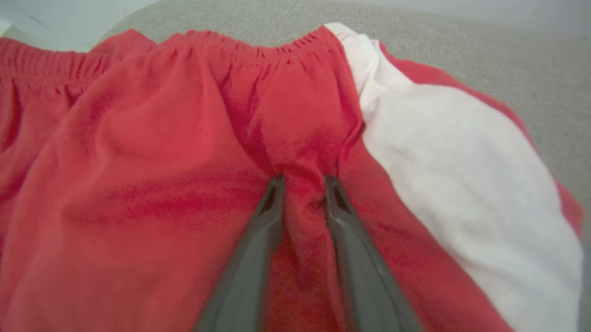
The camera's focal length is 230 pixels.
[request] Looking at this photo, what's the depth of the spot at pixel 515,49? Roughly is fine.
[reply] 116 millimetres
[request] distance camera the spot at pixel 506,74
Roughly is fine.
[reply] 112 millimetres
[request] What's the z-distance of the spot at pixel 545,112 from the camera? Roughly is fine.
[reply] 98 millimetres
[request] Give the depth of the spot at pixel 436,46 relative to the camera. Roughly is fine.
[reply] 133 millimetres
[request] From the camera, how far is the spot at pixel 509,13? Roughly is fine.
[reply] 140 millimetres
[request] What distance is there between the spot at pixel 436,46 and the spot at pixel 485,59? Roughly is fine.
[reply] 28 millimetres
